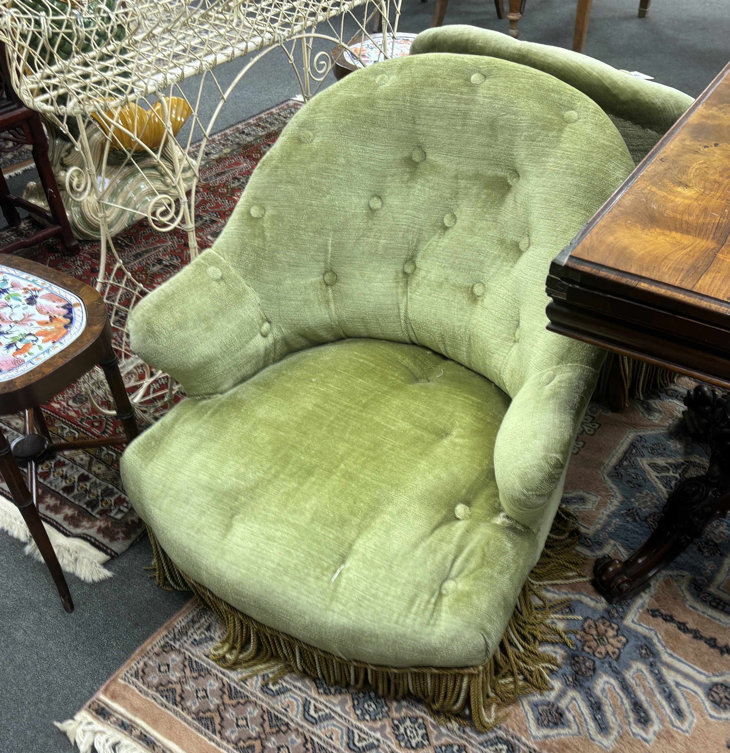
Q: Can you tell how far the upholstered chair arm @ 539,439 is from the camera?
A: 1.50 m.
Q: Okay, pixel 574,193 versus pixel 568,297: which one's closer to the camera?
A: Pixel 568,297.
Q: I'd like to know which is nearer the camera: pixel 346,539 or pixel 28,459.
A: Pixel 346,539.
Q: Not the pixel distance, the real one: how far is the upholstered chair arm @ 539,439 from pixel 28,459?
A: 0.89 m.
